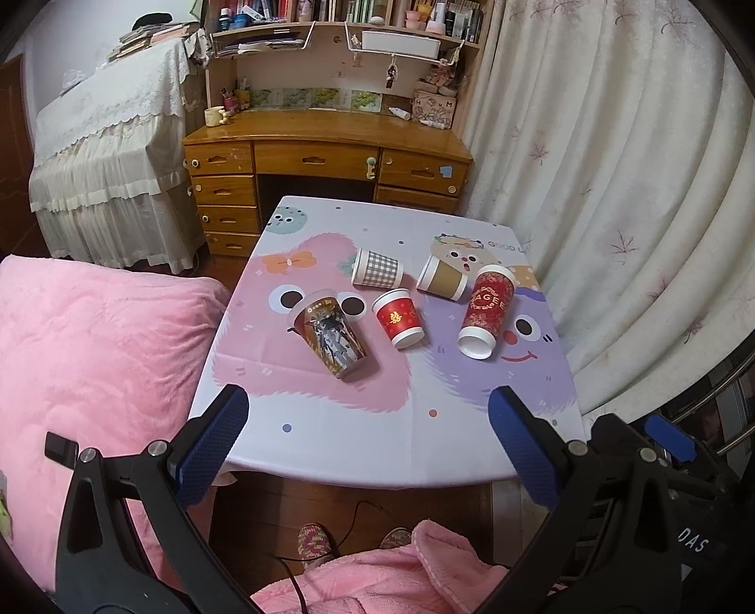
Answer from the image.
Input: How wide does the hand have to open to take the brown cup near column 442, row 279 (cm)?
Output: around 10.3 centimeters
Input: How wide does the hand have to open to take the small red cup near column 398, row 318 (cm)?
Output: around 7.0 centimeters
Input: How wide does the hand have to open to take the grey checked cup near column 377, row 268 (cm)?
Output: around 7.5 centimeters
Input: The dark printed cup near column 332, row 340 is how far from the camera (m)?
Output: around 0.453 meters
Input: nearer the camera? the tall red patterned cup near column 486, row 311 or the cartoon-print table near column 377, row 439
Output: the cartoon-print table
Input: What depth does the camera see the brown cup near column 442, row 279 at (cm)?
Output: around 60.8 centimeters
